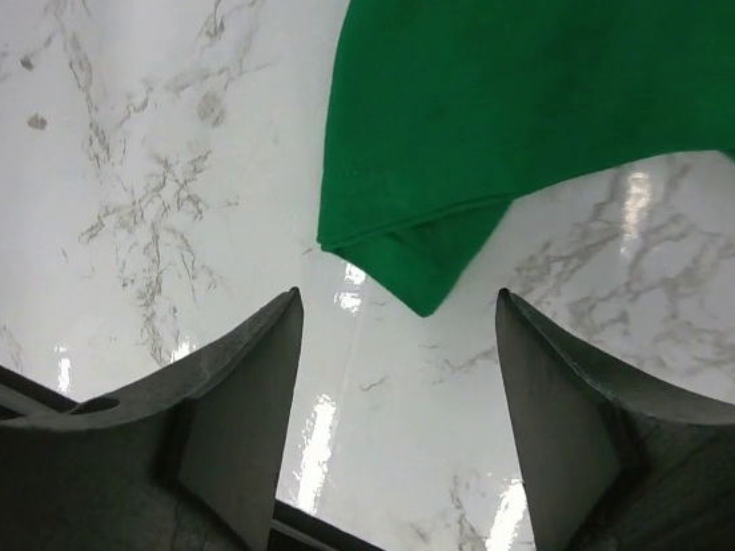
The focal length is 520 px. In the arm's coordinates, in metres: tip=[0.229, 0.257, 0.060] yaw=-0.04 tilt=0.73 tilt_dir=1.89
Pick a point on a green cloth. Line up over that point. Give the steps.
Green cloth: pixel (523, 52)
Spot straight below the gripper: (433, 269)
Gap right in the picture ~ 0.031 m
Gap up in the picture ~ 0.072 m
Picture right, in the arm's axes = (cos(yaw), sin(yaw)) = (cos(-0.04), sin(-0.04)) = (0.999, -0.040)
Picture up, in the arm's axes = (-sin(yaw), cos(yaw)) = (0.040, 0.999)
Move = gap right * picture right + gap up * picture up = 0.031 * (0.999, -0.040) + 0.072 * (0.040, 0.999) = (0.034, 0.071) m
Goal = tip + move = (0.229, 0.257) + (0.034, 0.071) = (0.263, 0.328) m
Distance to move = sqrt(0.034**2 + 0.071**2) = 0.079 m
Lined up to begin with (within 0.02 m)? 0.079 >= 0.02, so no
